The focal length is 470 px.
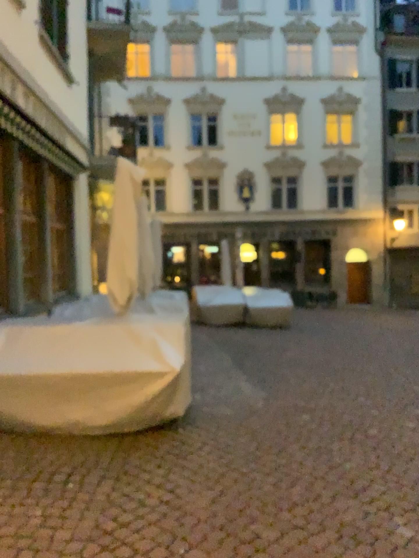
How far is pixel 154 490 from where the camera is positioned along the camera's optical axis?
297 cm

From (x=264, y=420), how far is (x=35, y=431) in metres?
2.01

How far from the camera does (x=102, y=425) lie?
3816 millimetres

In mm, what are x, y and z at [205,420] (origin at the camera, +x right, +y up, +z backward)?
(-32, -1353, -4316)

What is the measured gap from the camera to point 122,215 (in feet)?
14.2

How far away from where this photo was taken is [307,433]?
163 inches

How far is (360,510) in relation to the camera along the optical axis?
285 cm

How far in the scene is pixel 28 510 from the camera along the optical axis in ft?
8.84

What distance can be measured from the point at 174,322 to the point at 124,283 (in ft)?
1.98

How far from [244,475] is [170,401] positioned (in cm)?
97

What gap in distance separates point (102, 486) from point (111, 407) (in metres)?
0.85

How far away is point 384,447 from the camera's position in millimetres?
3902

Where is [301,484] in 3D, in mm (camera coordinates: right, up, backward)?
(620, -1416, -3164)

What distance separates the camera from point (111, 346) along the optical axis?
4.00 metres

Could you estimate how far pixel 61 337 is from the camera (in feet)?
13.3

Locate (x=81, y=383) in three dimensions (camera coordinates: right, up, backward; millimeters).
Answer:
(-1038, -900, -3834)
